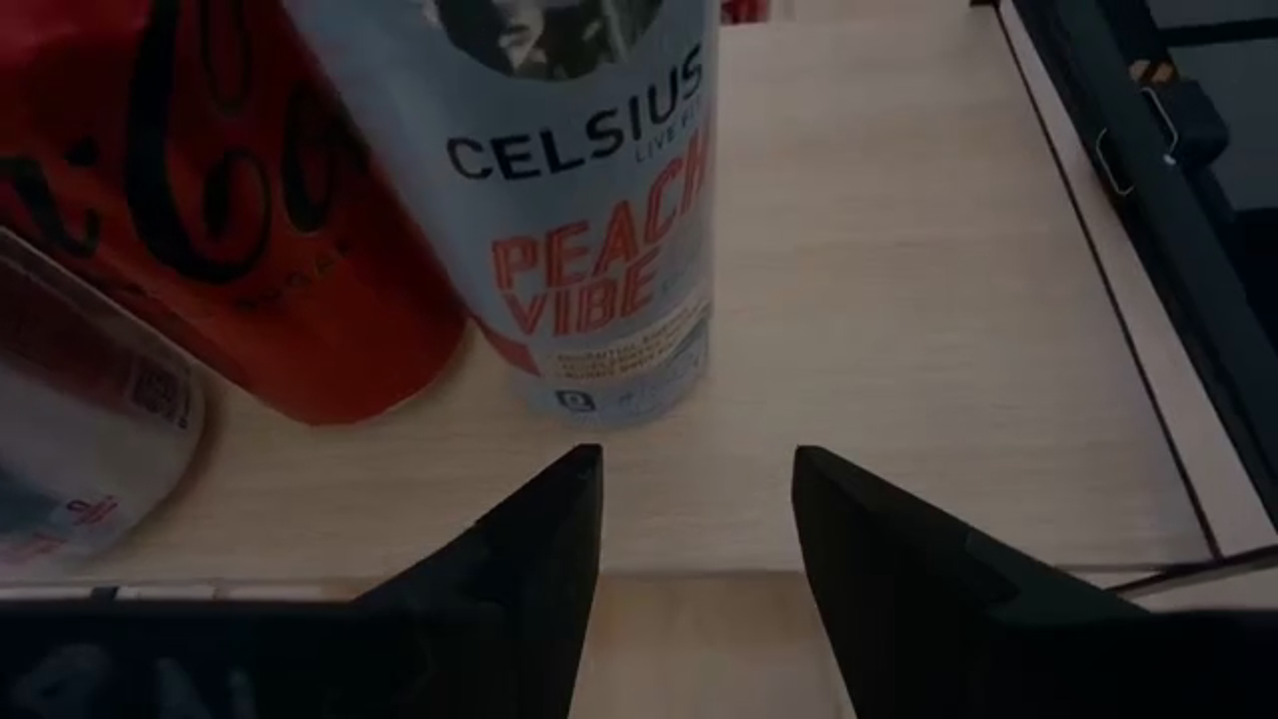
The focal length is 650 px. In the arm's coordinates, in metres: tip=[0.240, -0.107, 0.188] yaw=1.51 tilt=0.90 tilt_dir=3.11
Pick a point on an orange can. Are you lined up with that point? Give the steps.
Orange can: at (192, 186)
Where the gripper would land if it went straight down: (698, 559)
Error right in the picture ≈ -0.079 m
Error up in the picture ≈ 0.036 m
Picture right, in the arm's axes = (cos(yaw), sin(yaw)) = (cos(1.51), sin(1.51)) = (0.061, 0.998)
Picture up, in the arm's axes = (-sin(yaw), cos(yaw)) = (-0.998, 0.061)
Move = error right × picture right + error up × picture up = -0.079 × (0.061, 0.998) + 0.036 × (-0.998, 0.061) = (-0.041, -0.077) m
New position = tip + move = (0.240, -0.107) + (-0.041, -0.077) = (0.199, -0.184) m
Distance to move = √((-0.041)² + (-0.077)²) = 0.087 m
Lined up (within 0.02 m)? 0.087 ≥ 0.02, so no
